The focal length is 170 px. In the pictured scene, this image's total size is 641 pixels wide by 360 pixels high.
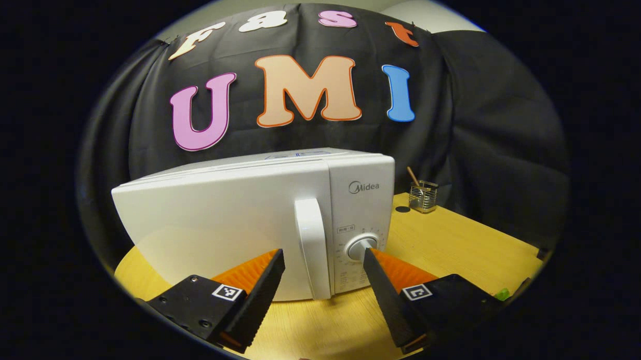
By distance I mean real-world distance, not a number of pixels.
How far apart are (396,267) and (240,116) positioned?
0.56m

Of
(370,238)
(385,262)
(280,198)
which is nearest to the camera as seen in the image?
(385,262)

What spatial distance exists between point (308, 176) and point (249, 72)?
54.4cm

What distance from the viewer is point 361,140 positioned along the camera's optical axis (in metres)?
0.54

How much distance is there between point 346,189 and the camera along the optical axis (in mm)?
143

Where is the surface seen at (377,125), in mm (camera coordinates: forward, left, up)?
(538, -204, 223)

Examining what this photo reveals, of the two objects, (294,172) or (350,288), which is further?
(350,288)

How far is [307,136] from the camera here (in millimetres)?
505

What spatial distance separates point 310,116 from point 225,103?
296 mm

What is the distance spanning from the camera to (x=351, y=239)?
160 mm

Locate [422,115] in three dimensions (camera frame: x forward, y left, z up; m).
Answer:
(0.555, -0.426, 0.312)

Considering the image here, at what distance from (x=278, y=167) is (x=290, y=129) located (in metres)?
0.40

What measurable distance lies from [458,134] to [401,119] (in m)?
0.35

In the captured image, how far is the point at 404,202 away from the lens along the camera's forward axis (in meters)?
0.53

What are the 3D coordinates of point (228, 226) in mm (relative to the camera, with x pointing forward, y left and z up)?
(137, 89, -51)

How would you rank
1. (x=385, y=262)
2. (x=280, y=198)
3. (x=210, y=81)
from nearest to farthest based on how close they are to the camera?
(x=385, y=262) < (x=280, y=198) < (x=210, y=81)

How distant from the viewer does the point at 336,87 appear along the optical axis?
474 mm

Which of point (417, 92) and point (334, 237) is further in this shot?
point (417, 92)

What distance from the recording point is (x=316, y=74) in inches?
17.57

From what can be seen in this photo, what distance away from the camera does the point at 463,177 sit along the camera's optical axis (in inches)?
22.57

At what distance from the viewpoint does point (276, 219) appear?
0.14m

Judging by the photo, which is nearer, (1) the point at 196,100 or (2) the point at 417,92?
(1) the point at 196,100

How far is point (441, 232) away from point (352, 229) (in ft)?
1.11
